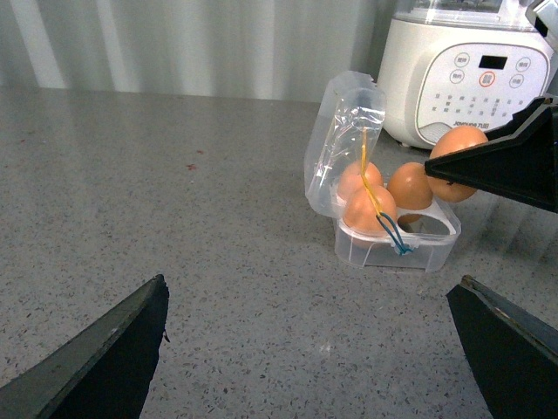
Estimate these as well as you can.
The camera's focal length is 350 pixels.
camera range to pixel (386,157): 48.7 cm
direct distance pixel (531,353)–pixel (386,157): 43.9 cm
nearest to cam (pixel (462,174)|pixel (20,75)): pixel (462,174)
line length pixel (496,393) to pixel (20,75): 93.7 cm
depth to pixel (531,353): 7.4 cm
direct distance pixel (46,310)–pixel (462,174): 29.1 cm
